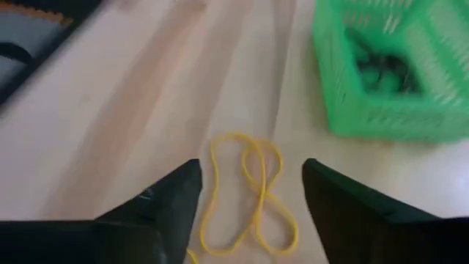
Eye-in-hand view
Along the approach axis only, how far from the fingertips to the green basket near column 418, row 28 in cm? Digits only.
13.6
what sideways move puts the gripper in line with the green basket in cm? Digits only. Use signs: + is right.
15.5
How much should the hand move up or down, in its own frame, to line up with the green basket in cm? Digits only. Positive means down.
-6.6
